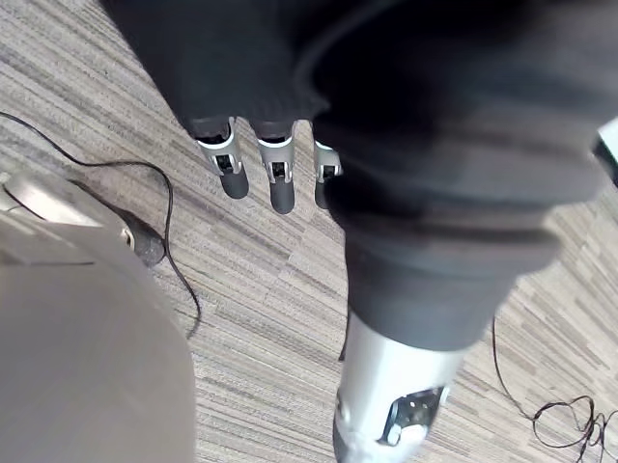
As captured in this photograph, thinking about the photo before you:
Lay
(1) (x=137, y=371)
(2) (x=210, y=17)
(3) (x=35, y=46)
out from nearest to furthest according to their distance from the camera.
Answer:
1. (2) (x=210, y=17)
2. (1) (x=137, y=371)
3. (3) (x=35, y=46)

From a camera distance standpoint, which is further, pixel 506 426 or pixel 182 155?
pixel 506 426

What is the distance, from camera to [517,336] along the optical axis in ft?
2.94

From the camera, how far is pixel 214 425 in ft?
1.94

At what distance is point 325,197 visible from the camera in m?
0.08

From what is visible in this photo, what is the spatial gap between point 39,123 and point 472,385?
1.13 metres

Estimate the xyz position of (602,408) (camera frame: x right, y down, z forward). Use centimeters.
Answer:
(113.5, 66.1, 115.1)

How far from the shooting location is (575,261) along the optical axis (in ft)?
3.20

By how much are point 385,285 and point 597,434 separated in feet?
5.68

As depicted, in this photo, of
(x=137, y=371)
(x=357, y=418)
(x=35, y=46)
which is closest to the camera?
(x=357, y=418)

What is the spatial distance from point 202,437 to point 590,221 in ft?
4.27

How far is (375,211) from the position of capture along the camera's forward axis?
6.2cm

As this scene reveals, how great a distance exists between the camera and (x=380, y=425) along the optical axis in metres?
0.08

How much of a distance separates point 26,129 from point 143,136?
15.8cm

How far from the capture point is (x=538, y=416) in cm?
98.0

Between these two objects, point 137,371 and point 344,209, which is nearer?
point 344,209

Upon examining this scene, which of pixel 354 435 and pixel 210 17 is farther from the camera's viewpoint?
pixel 354 435

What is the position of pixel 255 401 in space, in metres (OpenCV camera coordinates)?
(-0.128, 0.336, 0.619)

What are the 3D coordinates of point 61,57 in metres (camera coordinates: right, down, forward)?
(-0.394, -0.286, 0.450)

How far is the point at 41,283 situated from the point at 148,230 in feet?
1.29

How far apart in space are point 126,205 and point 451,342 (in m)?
0.56

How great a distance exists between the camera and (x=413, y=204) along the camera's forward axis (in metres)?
0.06

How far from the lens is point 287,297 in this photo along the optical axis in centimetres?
62.2
